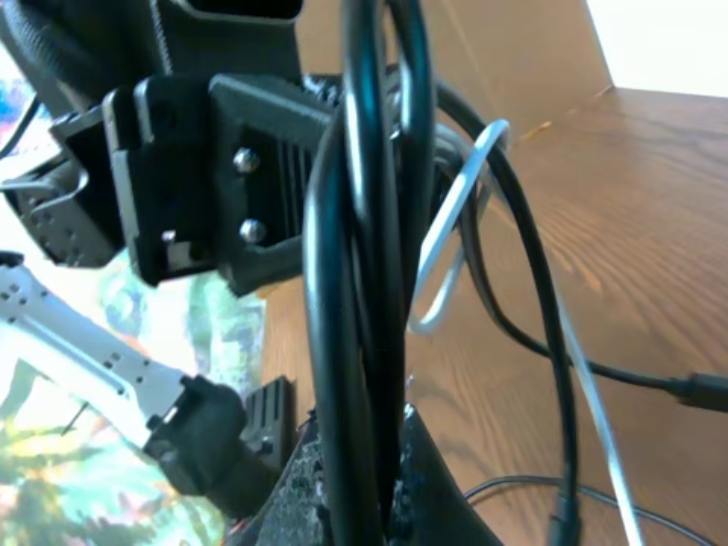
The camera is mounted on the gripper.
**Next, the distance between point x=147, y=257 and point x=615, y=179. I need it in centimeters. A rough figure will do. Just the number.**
69

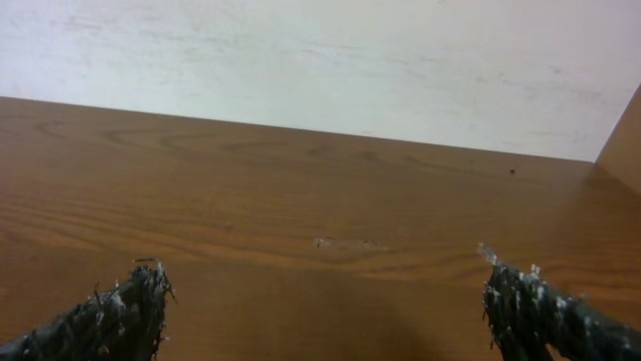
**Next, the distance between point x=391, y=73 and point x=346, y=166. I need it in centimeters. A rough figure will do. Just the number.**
19

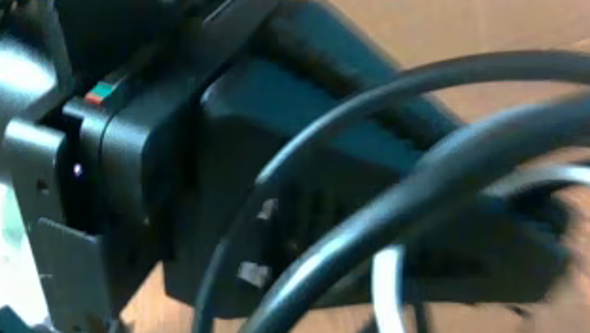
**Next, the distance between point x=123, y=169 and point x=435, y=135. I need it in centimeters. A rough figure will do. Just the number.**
7

